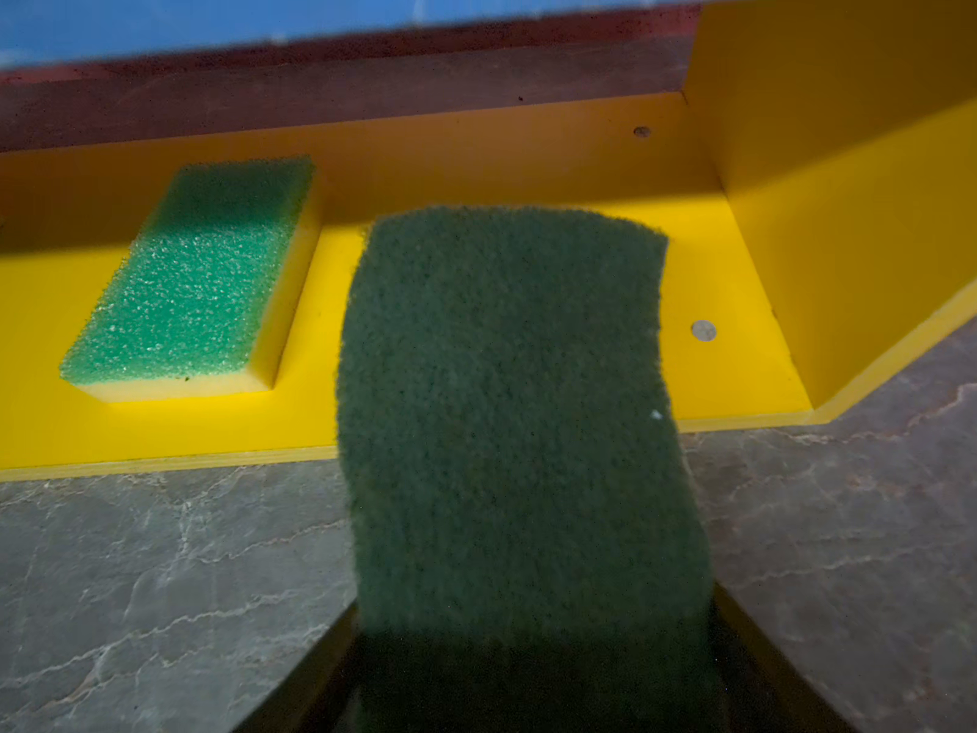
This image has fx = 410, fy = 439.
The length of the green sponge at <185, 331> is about 5 inches.
